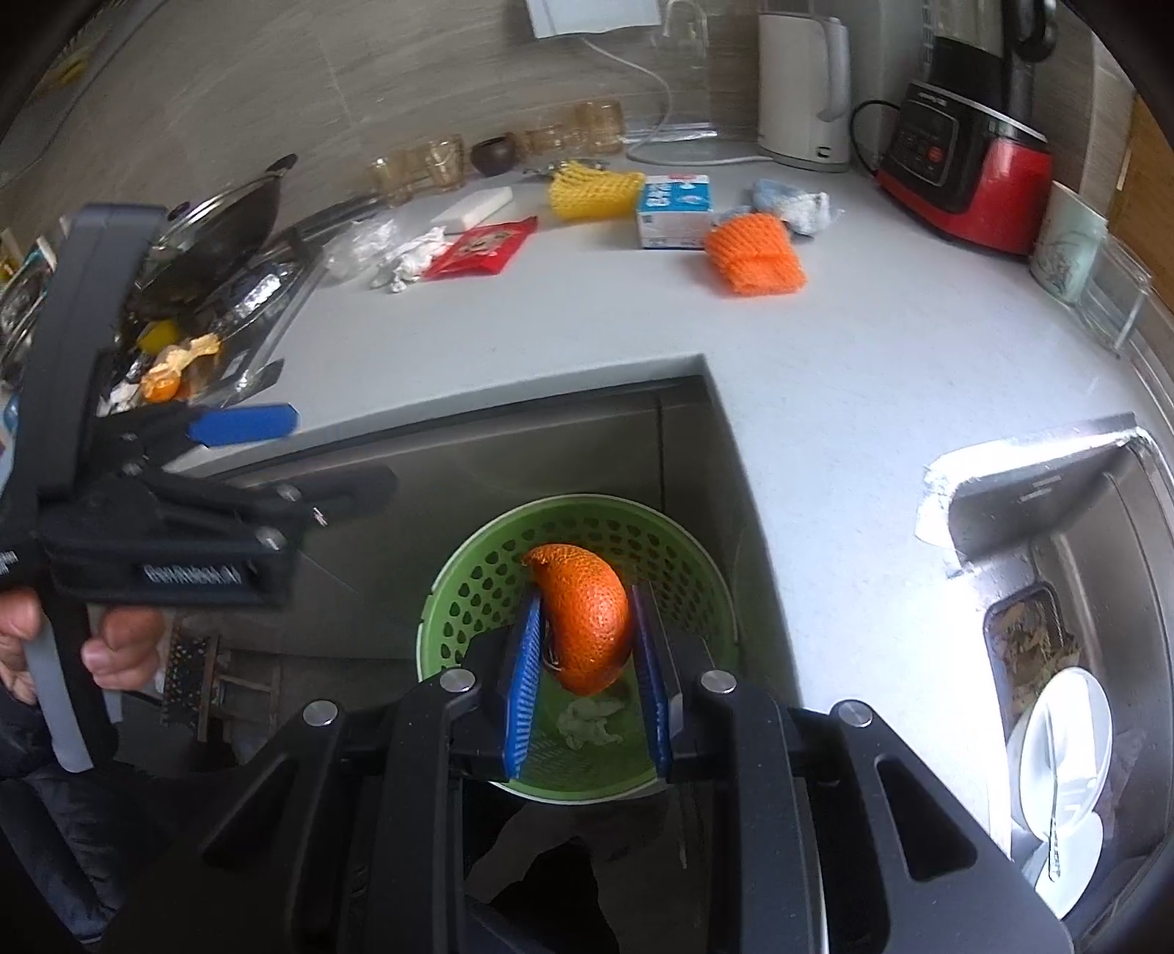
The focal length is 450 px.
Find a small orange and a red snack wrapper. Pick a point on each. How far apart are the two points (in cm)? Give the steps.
Small orange: pixel (585, 601), depth ≈ 10.7 cm
Red snack wrapper: pixel (483, 249), depth ≈ 39.7 cm
Offset across the image ≈ 27.8 cm
Depth offset = 39.7 − 10.7 = 29.0 cm
Straight-line distance = √(offset across the image² + depth offset²) = √(27.8² + 29.0²) = 40.2 cm
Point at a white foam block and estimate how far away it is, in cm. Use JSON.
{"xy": [467, 213], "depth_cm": 44.9}
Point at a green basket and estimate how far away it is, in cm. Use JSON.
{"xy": [483, 577], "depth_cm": 43.2}
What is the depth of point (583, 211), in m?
0.403
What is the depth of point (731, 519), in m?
0.314
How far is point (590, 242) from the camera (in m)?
0.389
